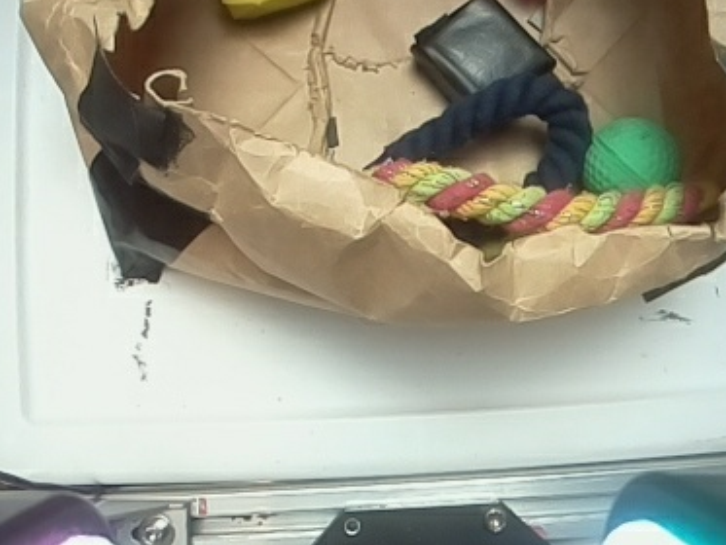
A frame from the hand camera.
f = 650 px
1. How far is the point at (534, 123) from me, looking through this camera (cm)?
Close to 29 cm.
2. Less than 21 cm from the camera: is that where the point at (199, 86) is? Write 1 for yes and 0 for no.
0
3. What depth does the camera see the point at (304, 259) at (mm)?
Estimated at 200 mm.
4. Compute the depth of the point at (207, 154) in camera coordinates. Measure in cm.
The point at (207, 154) sits about 19 cm away.
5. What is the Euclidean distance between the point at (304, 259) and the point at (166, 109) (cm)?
Approximately 6 cm.
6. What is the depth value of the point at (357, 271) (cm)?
That's 20 cm.
